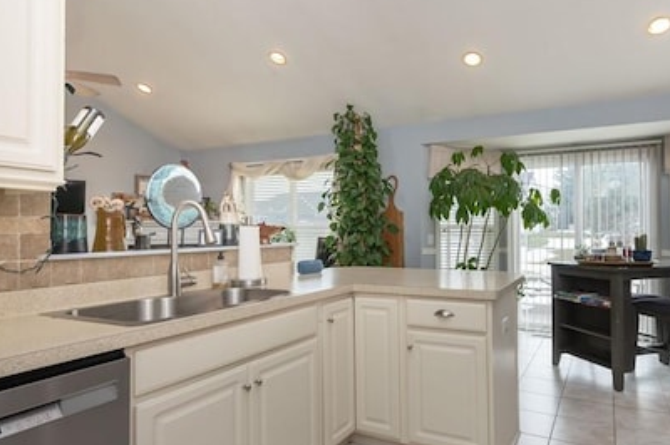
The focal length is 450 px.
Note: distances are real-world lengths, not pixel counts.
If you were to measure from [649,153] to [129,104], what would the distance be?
5.95m

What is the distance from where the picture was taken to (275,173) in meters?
6.03

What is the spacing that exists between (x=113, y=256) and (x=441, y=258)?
3.69 m

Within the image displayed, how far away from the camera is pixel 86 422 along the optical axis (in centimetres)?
120

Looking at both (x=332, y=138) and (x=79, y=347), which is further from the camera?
(x=332, y=138)

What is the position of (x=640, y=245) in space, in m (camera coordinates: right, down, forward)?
(2.50, 0.18, 3.39)

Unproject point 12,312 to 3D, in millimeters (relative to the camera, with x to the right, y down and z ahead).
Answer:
(-1001, 284, 1584)

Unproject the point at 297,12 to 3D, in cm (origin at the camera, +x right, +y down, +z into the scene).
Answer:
(-26, -163, 358)

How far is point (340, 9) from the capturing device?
3422mm

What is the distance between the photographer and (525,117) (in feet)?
13.5

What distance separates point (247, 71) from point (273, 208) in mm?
2203

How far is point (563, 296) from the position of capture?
3.44 meters

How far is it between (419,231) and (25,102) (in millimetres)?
3761

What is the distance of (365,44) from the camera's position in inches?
148

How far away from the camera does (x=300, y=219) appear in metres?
6.09

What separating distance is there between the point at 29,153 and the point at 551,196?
4.30 m

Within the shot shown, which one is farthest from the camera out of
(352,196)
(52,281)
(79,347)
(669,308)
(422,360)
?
(352,196)

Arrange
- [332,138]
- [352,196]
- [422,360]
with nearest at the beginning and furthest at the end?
[422,360], [352,196], [332,138]

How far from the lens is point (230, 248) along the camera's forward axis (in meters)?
2.37

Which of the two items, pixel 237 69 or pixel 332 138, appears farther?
pixel 332 138

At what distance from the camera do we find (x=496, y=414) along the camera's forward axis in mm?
1956

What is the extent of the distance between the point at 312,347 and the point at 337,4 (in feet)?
8.42
